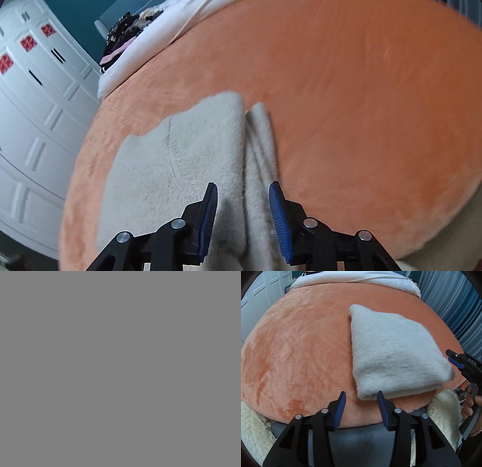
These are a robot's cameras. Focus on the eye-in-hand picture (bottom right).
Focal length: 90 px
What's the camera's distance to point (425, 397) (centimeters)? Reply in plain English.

From where the picture was taken, point (425, 397) is about 21.3 centimetres away.

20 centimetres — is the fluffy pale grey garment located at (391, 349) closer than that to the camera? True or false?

True

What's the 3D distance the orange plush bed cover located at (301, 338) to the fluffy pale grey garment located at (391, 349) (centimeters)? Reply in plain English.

From the orange plush bed cover located at (301, 338) to the fluffy pale grey garment located at (391, 349) it is 23.7 centimetres.

